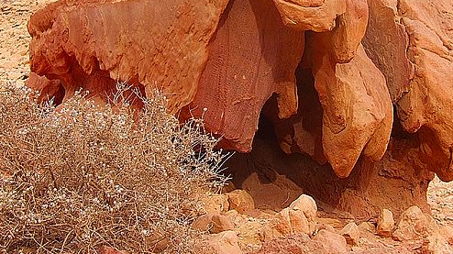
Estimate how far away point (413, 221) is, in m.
4.746
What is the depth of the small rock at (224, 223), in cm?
441.0
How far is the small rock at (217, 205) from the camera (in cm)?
500.2
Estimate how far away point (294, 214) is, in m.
4.480
